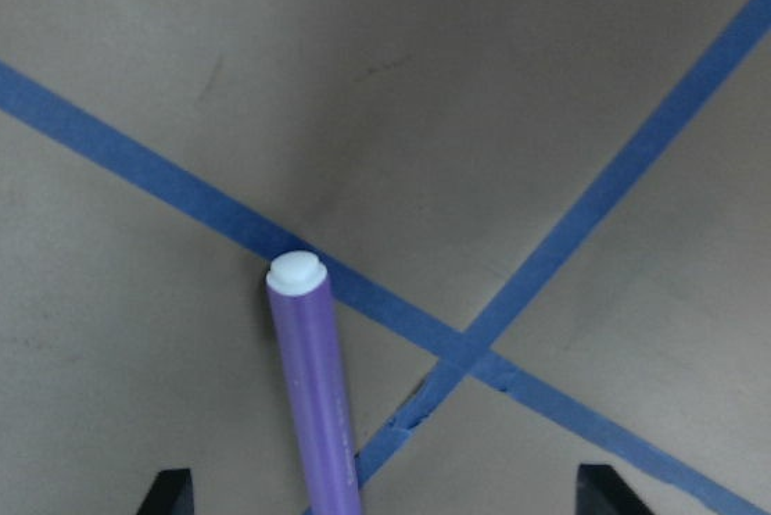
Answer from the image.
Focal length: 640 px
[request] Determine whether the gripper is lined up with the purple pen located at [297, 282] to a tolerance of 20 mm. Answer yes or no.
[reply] no
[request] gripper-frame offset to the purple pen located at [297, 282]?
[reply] left 21 mm, up 49 mm and forward 5 mm
